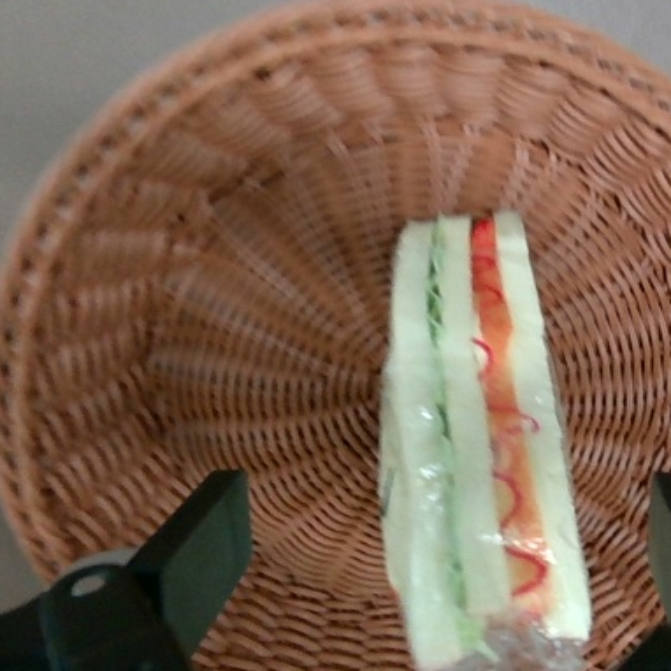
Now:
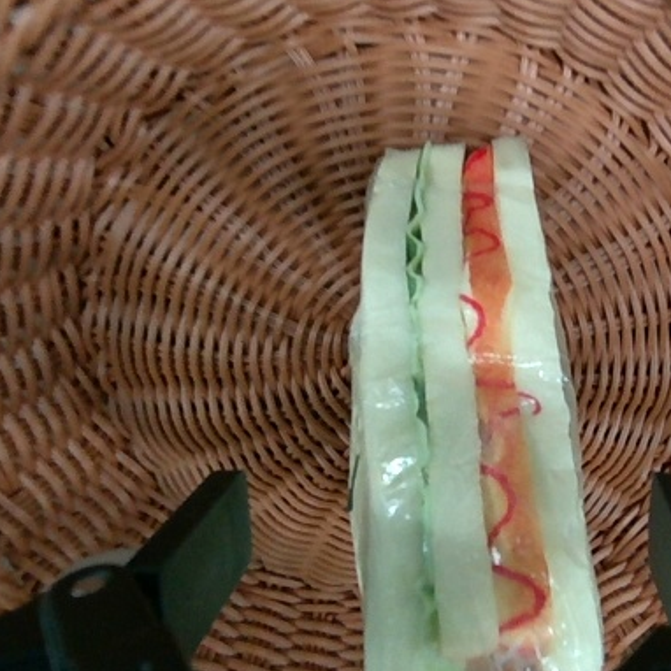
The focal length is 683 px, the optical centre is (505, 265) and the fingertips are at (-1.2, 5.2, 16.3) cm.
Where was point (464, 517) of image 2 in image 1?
[482, 509]
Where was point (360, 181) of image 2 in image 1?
[386, 246]
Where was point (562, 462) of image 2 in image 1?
[557, 468]
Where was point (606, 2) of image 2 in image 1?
[583, 108]
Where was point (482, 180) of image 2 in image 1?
[486, 246]
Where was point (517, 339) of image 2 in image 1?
[518, 373]
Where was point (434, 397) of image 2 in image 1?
[455, 419]
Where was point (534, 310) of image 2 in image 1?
[531, 349]
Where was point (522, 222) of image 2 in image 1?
[519, 279]
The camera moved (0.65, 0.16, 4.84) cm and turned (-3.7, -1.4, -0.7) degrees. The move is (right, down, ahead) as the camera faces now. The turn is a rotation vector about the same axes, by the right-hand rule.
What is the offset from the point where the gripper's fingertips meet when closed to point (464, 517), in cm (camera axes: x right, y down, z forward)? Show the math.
Same point in image 1: (482, 509)
Lens distortion: small
Corrected for the turn = (482, 509) rotated by (3.7, 1.4, 0.7) degrees = (496, 460)
Shift in y = 460 - 517 = -57 px
Pixels from centre = 460 - 265 = 195 px
Depth = (focal length * move down - pixels from centre * move ahead) / shift = (683 * 0.16 - 195 * 4.84) / (-57) = (109.28 - 943.8) / (-57) = -834.52 / (-57) = 14.6 cm
Right of the camera = (x - centre x) * depth / focal length = (464 - 505) * 14.6 / 683 = -0.9 cm
Down from the camera = (y - centre y) * depth / focal length = (517 - 265) * 14.6 / 683 = 5.4 cm
Offset = (right, down, depth) - fingertips = (-0.9, 5.4, 14.6) - (-1.2, 5.2, 16.3) = (0.3, 0.2, -1.7) cm
If I closed now, would that point be between the fingertips? yes
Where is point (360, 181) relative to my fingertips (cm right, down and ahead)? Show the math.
Same point in image 1: (386, 246)
Lens distortion: small
Corrected for the turn = (386, 246) rotated by (3.7, 1.4, 0.7) degrees = (403, 201)
Shift in x = 403 - 360 = 43 px
Pixels from centre = 403 - 505 = -102 px
Depth = (focal length * move right - pixels from centre * move ahead) / shift = (683 * 0.65 - (-102) * 4.84) / 43 = (443.95 - (-493.68)) / 43 = 937.63 / 43 = 21.8 cm
Right of the camera = (x - centre x) * depth / focal length = (360 - 505) * 21.8 / 683 = -4.6 cm
Down from the camera = (y - centre y) * depth / focal length = (181 - 265) * 21.8 / 683 = -2.7 cm
Offset = (right, down, depth) - fingertips = (-4.6, -2.7, 21.8) - (-1.2, 5.2, 16.3) = (-3.4, -7.9, 5.5) cm
If I closed now, would that point be between the fingertips? no
